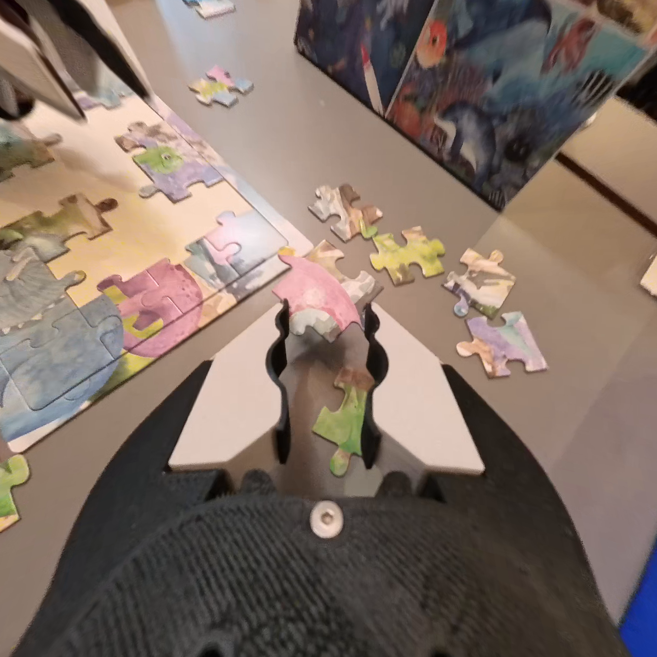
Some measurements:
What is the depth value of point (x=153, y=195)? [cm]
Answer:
about 22.0 cm
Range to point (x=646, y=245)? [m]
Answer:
about 0.254 m
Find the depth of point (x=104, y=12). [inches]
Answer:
about 5.5 in
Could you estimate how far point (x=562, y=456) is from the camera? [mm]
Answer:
about 175 mm
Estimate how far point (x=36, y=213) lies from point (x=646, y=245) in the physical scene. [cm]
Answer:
about 51.0 cm
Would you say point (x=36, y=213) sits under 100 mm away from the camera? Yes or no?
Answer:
no
